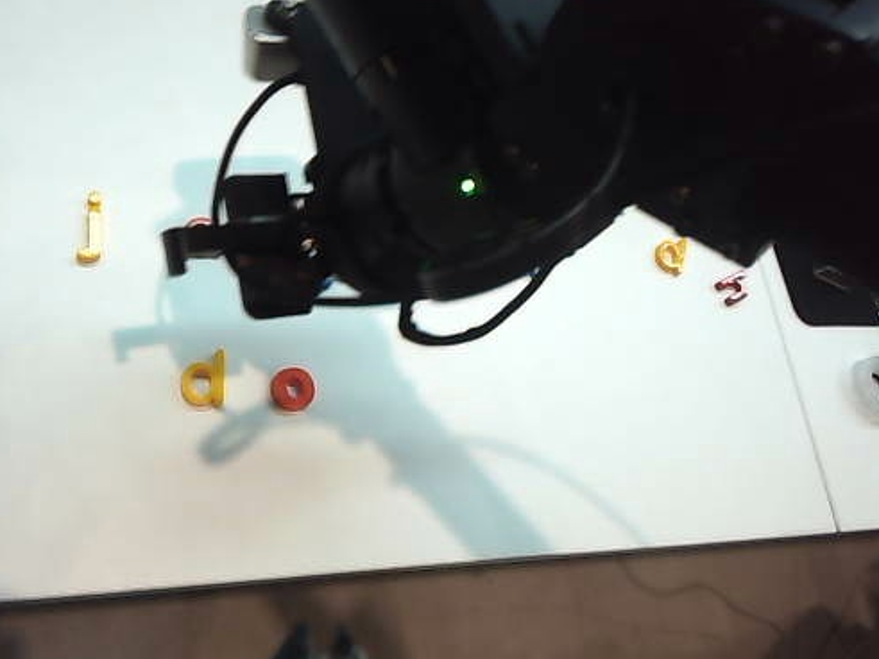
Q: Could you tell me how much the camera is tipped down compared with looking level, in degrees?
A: 56
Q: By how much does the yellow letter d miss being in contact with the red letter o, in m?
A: 0.026
